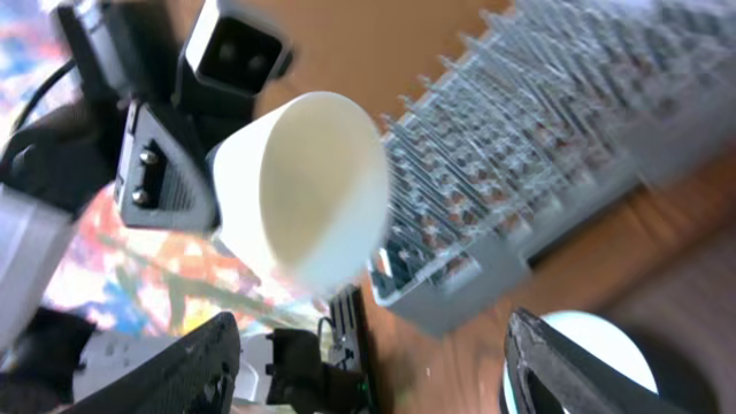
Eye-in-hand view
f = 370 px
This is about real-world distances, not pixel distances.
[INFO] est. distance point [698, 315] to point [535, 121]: 32.2 cm
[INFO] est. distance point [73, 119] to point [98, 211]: 78.9 cm
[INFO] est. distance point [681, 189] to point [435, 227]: 30.6 cm
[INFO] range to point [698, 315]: 30.9 cm
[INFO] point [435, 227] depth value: 59.1 cm
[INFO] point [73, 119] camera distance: 25.1 cm
